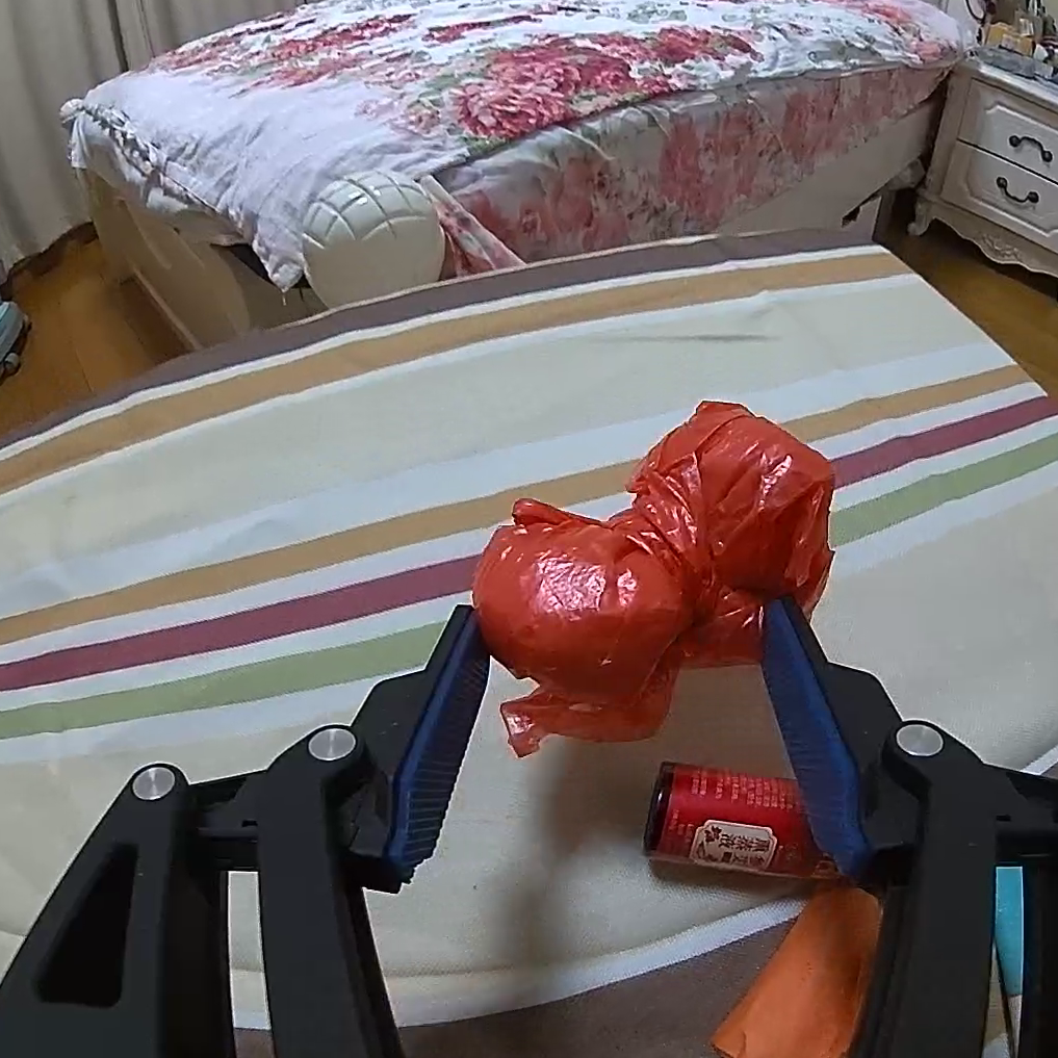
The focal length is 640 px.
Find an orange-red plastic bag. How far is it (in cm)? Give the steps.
Location: (594, 609)
Endpoints: (502, 661), (832, 486)
Span in the image = sqrt((832 - 502)^2 + (661 - 486)^2) = 374 px
Physical span ≈ 6.8 cm
Distance from the camera = focal length * physical span / span in the image = 640 * 6.8 / 374 = 11.6 cm
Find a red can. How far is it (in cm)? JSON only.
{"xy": [727, 820], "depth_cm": 11.6}
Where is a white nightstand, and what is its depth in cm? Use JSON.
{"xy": [1028, 162], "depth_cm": 127.9}
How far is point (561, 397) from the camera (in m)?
0.230
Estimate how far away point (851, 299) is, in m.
0.277
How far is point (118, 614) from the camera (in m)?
0.161
